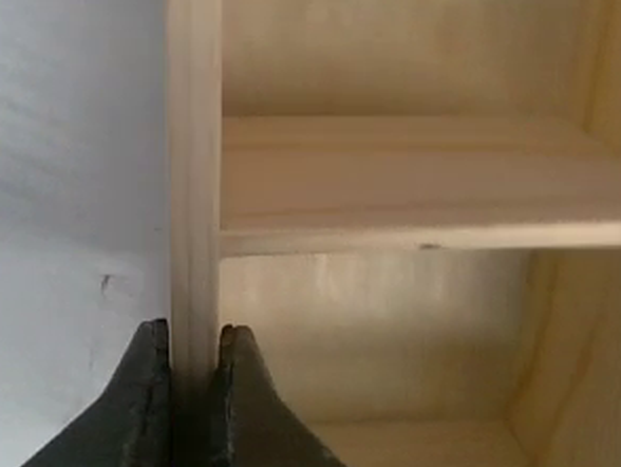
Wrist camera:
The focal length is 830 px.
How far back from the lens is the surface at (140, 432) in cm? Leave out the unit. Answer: 9.4
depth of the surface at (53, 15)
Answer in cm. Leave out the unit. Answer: 13.9
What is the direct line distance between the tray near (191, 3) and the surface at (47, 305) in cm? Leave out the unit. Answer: 9.0
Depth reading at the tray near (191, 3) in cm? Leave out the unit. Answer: 9.6
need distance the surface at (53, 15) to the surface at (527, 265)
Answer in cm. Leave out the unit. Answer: 11.0
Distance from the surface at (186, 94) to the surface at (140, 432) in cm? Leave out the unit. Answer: 4.0
